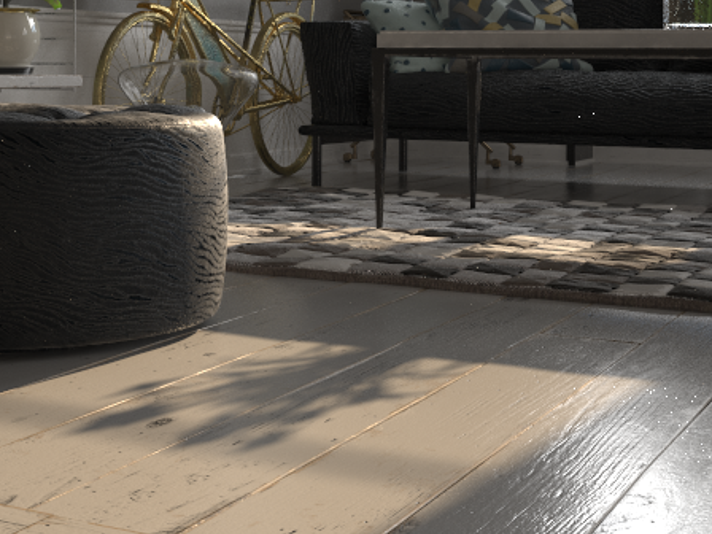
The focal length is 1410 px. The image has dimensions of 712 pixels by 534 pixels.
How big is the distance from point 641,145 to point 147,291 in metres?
2.72

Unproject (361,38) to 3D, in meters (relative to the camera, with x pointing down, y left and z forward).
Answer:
(-0.79, -0.02, 4.89)

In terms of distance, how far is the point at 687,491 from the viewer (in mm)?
1472

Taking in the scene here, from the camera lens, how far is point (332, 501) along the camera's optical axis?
1397mm

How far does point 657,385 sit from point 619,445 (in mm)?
327

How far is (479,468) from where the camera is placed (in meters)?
1.53

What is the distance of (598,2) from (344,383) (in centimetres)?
342

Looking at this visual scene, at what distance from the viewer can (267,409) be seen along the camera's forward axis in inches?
68.8

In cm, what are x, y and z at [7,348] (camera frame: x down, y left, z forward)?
(12, 49, 196)

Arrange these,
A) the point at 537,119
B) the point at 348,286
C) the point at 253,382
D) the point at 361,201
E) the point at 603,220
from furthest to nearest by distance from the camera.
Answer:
the point at 537,119 > the point at 361,201 > the point at 603,220 > the point at 348,286 > the point at 253,382

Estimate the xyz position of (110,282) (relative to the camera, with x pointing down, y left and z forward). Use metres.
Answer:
(0.02, 0.35, 2.01)

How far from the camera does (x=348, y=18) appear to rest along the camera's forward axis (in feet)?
20.2

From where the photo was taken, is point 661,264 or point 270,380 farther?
point 661,264

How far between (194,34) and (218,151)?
2.57 meters

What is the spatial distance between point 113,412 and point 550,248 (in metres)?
1.68

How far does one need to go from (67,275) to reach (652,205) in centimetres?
258

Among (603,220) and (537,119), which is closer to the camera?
(603,220)

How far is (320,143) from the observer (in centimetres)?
494

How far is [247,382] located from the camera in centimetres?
189

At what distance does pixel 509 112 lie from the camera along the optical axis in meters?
4.58

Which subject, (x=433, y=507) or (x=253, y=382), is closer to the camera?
(x=433, y=507)

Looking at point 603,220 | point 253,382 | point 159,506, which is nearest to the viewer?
point 159,506

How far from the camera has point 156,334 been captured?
2.09m
